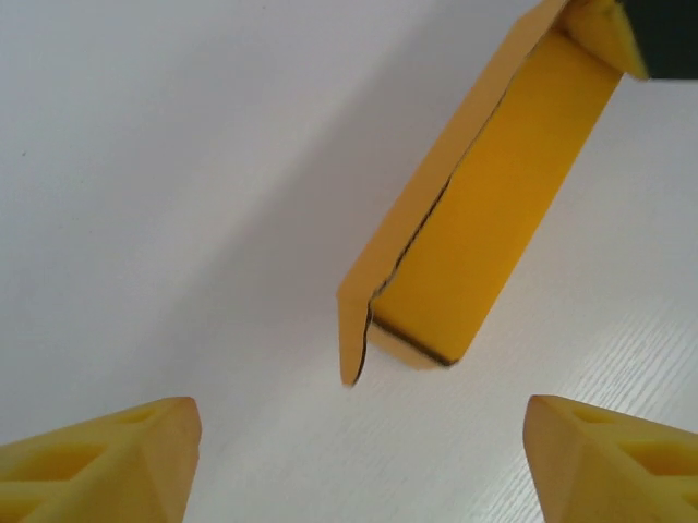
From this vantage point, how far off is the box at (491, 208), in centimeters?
Roughly 15.5 centimeters from the viewpoint.
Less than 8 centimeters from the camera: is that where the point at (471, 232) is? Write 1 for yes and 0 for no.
0
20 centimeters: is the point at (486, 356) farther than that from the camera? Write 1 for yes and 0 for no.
1
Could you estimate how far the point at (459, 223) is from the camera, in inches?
About 6.0 inches from the camera.
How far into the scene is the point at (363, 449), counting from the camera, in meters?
That's 0.241 meters.
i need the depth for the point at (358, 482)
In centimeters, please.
It's roughly 23.7 centimeters from the lens.
